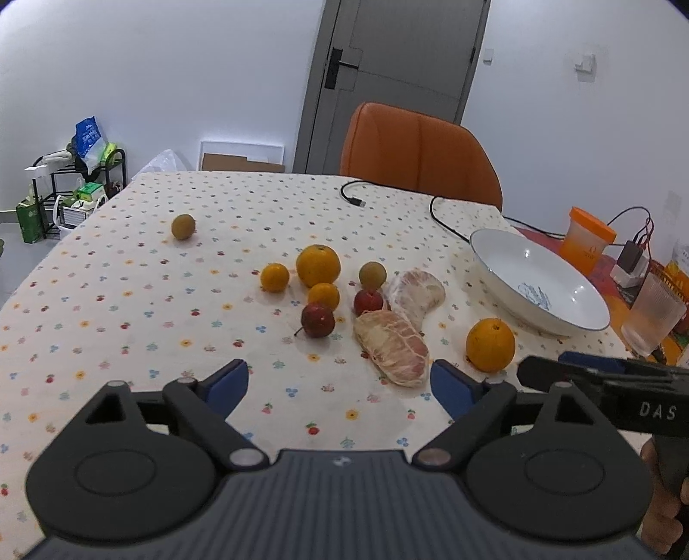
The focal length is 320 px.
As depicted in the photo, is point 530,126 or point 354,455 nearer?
point 354,455

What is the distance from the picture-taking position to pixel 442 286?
12.02 inches

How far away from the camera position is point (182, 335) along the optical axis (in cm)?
20.4

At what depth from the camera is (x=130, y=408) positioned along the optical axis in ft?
0.226

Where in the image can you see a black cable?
(431, 210)

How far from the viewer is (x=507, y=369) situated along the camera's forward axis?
23.9cm

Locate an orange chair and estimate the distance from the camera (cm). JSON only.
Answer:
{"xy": [418, 151], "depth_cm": 70.8}

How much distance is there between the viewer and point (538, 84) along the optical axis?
0.979 metres

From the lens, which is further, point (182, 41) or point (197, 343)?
point (182, 41)

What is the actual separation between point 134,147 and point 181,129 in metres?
0.307

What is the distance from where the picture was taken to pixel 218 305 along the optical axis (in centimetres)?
23.7

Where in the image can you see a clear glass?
[653, 315]

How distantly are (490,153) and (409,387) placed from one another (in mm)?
1538

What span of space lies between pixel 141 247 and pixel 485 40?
1.953 metres

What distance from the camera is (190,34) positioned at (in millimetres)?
1111

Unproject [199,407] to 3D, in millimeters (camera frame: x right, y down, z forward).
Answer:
(-39, 33, 77)

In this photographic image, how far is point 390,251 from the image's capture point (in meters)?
0.360

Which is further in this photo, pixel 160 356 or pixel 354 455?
pixel 160 356

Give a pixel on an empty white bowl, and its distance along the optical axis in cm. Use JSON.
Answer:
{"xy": [491, 246], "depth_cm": 38.8}

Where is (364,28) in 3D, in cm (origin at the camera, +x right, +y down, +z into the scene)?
(12.0, -132.9, 124.4)

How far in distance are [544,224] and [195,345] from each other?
126.9 cm

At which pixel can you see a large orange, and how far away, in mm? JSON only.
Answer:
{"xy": [490, 345], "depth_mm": 221}

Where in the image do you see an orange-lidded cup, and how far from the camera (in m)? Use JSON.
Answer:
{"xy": [588, 239], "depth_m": 0.428}
